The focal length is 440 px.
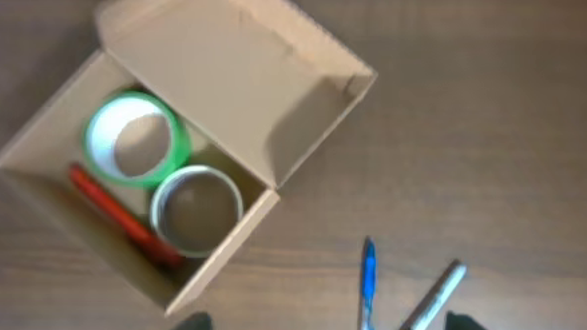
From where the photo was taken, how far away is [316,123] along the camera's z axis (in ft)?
1.35

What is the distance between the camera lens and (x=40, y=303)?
0.46 metres

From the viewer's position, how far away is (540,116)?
0.47 meters

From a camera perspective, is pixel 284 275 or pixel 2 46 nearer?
pixel 284 275

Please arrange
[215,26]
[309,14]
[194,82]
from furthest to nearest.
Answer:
[309,14] → [215,26] → [194,82]

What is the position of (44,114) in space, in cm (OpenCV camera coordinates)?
(-20.8, -4.3, 38.4)

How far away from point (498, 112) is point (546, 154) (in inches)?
2.82

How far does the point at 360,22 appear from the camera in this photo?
1.629 ft

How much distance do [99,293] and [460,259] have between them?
38.0cm

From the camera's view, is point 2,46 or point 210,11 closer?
point 210,11

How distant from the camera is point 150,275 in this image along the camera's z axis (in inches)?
16.05

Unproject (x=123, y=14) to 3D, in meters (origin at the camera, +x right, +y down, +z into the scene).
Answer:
(-0.146, -0.131, 0.392)

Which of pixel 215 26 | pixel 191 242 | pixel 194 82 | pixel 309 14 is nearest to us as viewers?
pixel 194 82

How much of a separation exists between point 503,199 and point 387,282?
0.16 metres

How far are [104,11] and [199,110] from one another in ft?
0.36

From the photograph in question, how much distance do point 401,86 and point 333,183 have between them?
0.14m

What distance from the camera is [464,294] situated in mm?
447

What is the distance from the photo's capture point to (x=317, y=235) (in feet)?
1.51

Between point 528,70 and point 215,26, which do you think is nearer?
point 215,26

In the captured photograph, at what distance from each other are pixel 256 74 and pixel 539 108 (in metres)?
0.32

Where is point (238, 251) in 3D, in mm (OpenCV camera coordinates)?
(-56, 92, 462)

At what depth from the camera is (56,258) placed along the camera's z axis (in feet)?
1.53

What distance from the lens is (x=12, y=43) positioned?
504 mm
